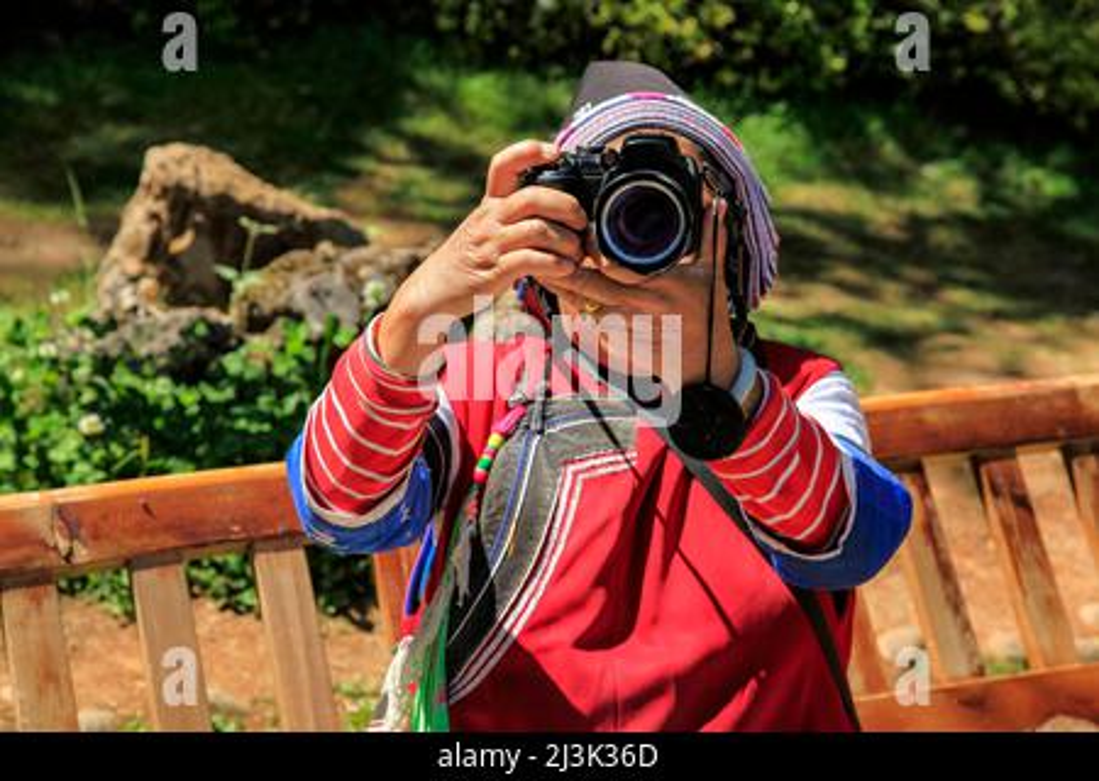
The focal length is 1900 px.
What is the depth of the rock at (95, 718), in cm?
460.2
